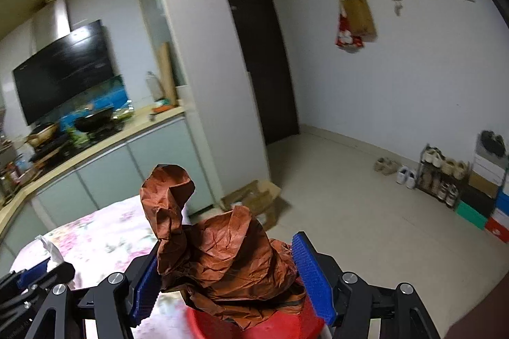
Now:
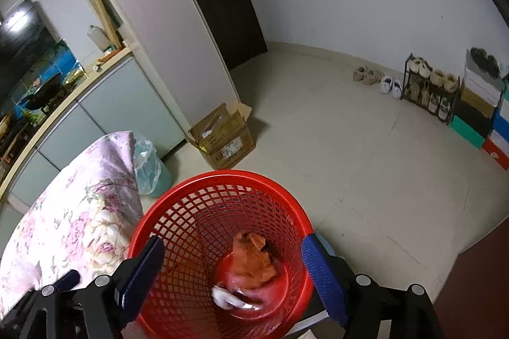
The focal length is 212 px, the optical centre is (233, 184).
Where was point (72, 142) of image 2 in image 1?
[110, 176]
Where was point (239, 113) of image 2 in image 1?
[269, 192]
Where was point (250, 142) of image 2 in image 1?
[273, 219]
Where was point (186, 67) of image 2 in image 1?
[231, 141]
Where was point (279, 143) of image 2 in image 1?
[298, 223]
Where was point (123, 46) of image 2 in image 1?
[178, 104]
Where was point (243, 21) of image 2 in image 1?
[282, 100]
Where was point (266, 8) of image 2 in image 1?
[304, 91]
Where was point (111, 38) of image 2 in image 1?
[168, 93]
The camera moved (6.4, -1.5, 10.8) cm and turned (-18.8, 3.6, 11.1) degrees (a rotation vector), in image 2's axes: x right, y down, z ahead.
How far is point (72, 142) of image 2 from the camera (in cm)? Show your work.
In image 1: (110, 176)
Lens distortion: too large to triangulate
Estimated depth ≈ 90.9 cm
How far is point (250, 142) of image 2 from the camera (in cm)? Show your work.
In image 1: (273, 219)
Lens distortion: small
With the camera's turn undone = (273, 219) rotated by (18.8, -3.6, -11.1) degrees = (259, 142)
Disparity in x = 259 − 250 = 9 px, too small to triangulate
Estimated depth ≈ 113.2 cm
